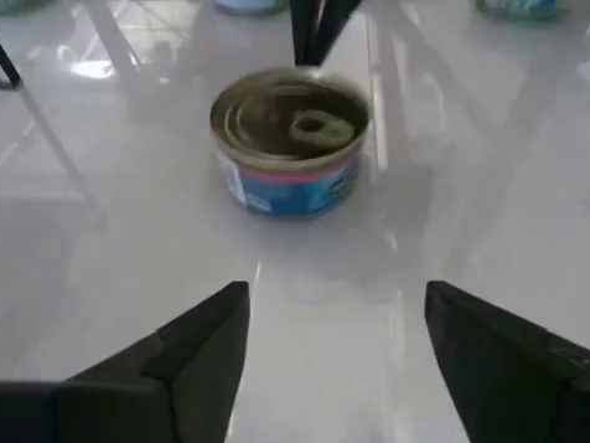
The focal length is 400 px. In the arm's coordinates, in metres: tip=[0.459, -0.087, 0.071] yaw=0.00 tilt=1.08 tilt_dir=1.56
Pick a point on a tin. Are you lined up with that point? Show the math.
Tin: pixel (289, 137)
Spot straight below the gripper: (326, 394)
Gap right in the image ≈ -0.016 m
Gap up in the image ≈ 0.110 m
Image right, in the arm's axes = (cos(yaw), sin(yaw)) = (cos(0.00), sin(0.00)) = (1.000, 0.000)
Image up, in the arm's axes = (-sin(yaw), cos(yaw)) = (0.000, 1.000)
Move = gap right × image right + gap up × image up = -0.016 × (1.000, 0.000) + 0.110 × (0.000, 1.000) = (-0.016, 0.110) m
Goal = tip + move = (0.459, -0.087) + (-0.016, 0.110) = (0.443, 0.023) m
Distance to move = √((-0.016)² + 0.110²) = 0.111 m
Lined up (within 0.02 m)? 0.111 ≥ 0.02, so no
